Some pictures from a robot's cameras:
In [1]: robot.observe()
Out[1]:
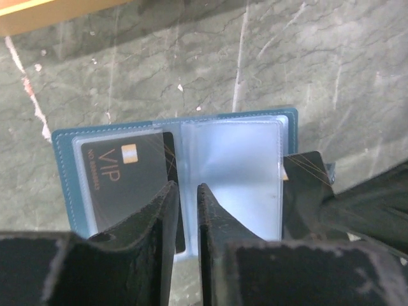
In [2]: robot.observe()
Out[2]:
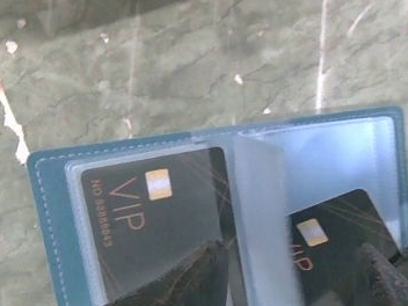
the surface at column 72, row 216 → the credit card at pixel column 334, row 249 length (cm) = 9.9
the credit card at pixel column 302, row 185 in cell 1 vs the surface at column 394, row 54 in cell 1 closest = credit card at pixel column 302, row 185 in cell 1
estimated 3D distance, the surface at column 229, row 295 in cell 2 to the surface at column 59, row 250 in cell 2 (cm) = 6.8
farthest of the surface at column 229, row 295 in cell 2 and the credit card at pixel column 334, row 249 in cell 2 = surface at column 229, row 295 in cell 2
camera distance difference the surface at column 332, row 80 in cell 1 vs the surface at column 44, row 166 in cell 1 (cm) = 3.0
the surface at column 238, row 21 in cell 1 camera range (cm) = 17.1
